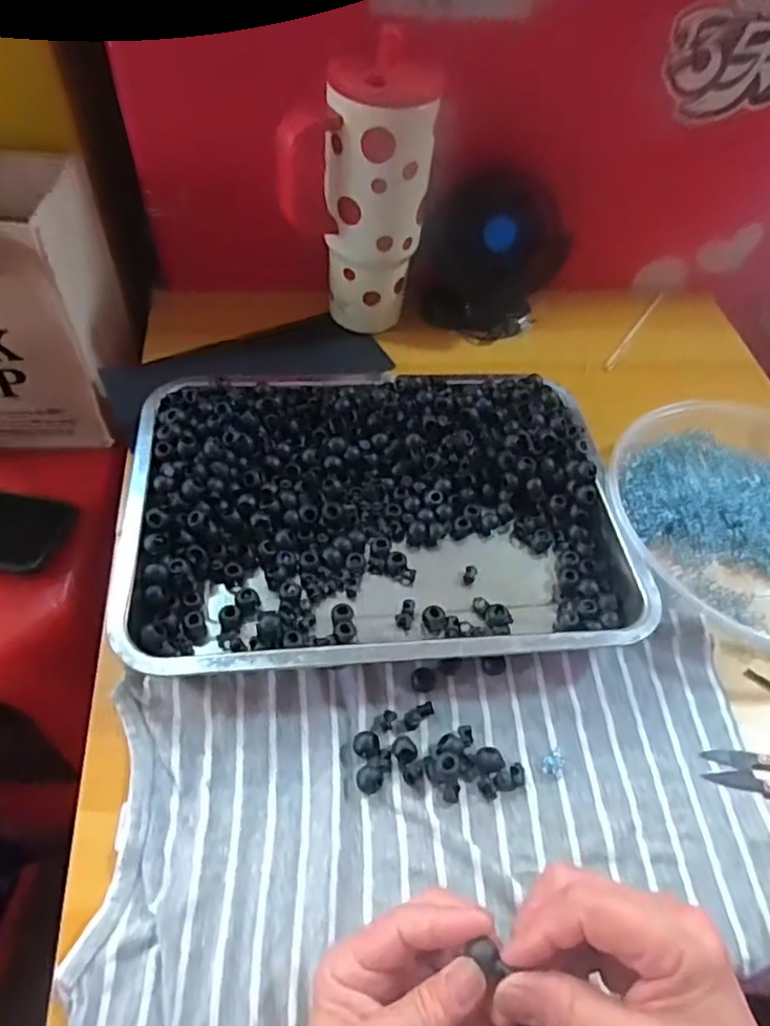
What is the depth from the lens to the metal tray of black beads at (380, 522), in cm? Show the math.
Opposite edges: (107, 595), (657, 584)
Actual size across the view ≈ 39.8 cm
Apparent size = √((657 − 107)² + (595 − 584)²) = 550 px
Focal length ≈ 660 px
Depth = focal length × actual size ÷ apparent size = 660 × 39.8 ÷ 550 = 47.8 cm
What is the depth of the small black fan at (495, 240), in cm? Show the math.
Opposite edges: (493, 163), (493, 340)
Actual size across the view ≈ 16.4 cm
Apparent size = 340 − 163 = 177 px
Depth = focal length × actual size ÷ apparent size = 660 × 16.4 ÷ 177 = 61.2 cm
